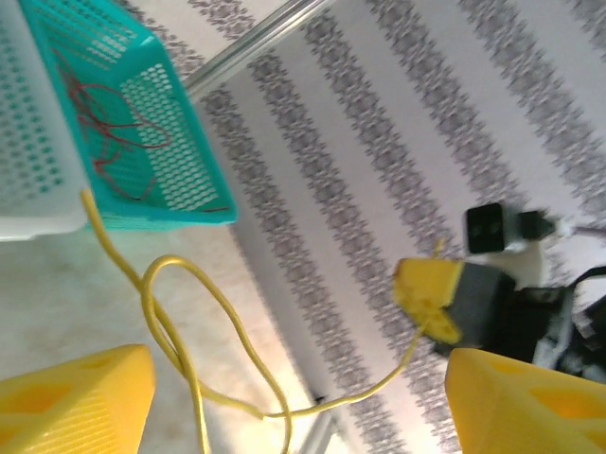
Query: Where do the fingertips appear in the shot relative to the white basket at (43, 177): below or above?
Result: The fingertips appear below the white basket at (43, 177) in the shot.
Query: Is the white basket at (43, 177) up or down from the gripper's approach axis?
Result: It's down.
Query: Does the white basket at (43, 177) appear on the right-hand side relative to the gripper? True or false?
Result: false
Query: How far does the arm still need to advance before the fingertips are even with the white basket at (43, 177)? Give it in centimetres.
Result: 23.1cm ahead.
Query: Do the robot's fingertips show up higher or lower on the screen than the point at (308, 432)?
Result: The robot's fingertips are higher in the image.
